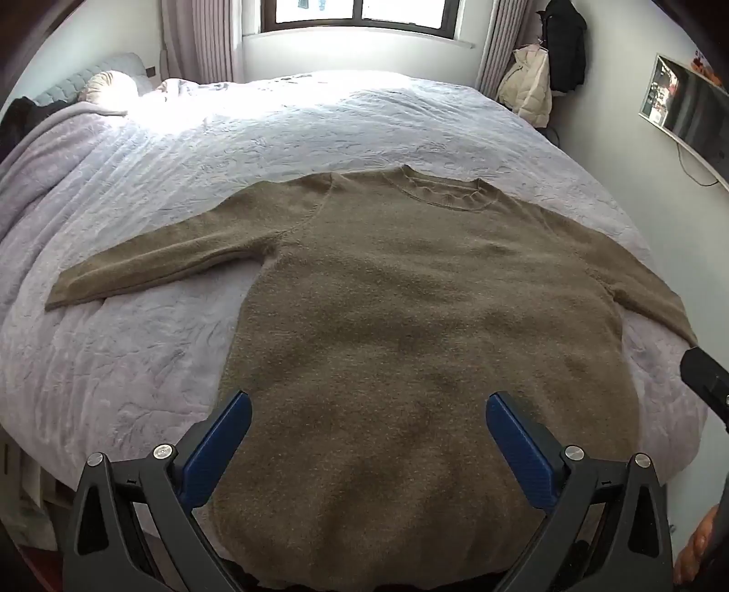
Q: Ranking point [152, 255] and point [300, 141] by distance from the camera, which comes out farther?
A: point [300, 141]
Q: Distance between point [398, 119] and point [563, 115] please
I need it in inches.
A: 62.2 in
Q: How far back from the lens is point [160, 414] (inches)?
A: 6.8 in
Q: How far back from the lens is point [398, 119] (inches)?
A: 22.0 in
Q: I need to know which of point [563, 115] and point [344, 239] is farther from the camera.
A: point [563, 115]
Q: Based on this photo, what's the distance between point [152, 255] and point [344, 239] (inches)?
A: 9.0 in
